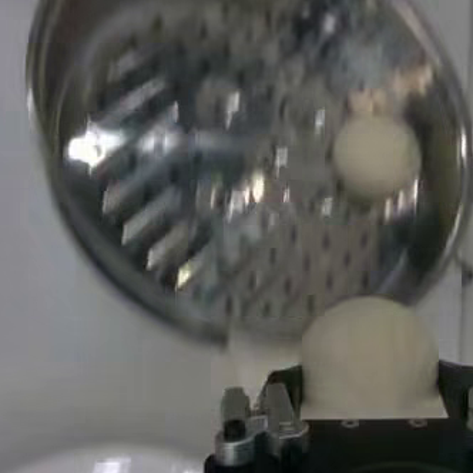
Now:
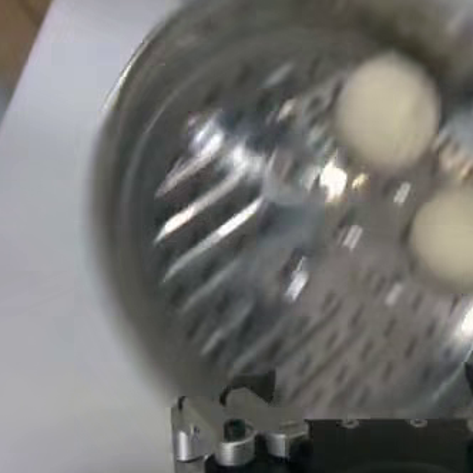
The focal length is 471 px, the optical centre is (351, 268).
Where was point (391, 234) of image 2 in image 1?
[315, 159]
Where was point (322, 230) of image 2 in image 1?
[252, 158]
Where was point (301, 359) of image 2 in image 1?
[249, 275]
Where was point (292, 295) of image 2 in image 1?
[232, 217]
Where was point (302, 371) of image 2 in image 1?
[252, 285]
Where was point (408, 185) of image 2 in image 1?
[324, 116]
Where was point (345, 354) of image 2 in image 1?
[289, 268]
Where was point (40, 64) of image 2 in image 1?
out of view
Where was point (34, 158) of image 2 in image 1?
out of view
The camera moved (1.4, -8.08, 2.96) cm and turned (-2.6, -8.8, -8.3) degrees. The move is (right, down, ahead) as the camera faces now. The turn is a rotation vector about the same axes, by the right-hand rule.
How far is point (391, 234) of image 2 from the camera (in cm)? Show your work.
In image 1: (315, 159)
Lens distortion: small
With the camera's turn undone = (315, 159) rotated by (2.6, 8.8, 8.3) degrees = (405, 137)
Disparity in y = 137 - 234 = -97 px
Pixels from centre = 137 - 268 = -131 px
Depth = (focal length * move down - pixels from centre * move ahead) / disparity = (471 * (-8.08) - (-131) * 2.96) / (-97) = (-3805.68 - (-387.76)) / (-97) = -3417.92 / (-97) = 35.2 cm
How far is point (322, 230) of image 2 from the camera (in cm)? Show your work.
In image 1: (252, 158)
Lens distortion: small
With the camera's turn undone = (252, 158) rotated by (2.6, 8.8, 8.3) degrees = (343, 129)
Disparity in y = 129 - 230 = -101 px
Pixels from centre = 129 - 268 = -139 px
Depth = (focal length * move down - pixels from centre * move ahead) / disparity = (471 * (-8.08) - (-139) * 2.96) / (-101) = (-3805.68 - (-411.44)) / (-101) = -3394.24 / (-101) = 33.6 cm
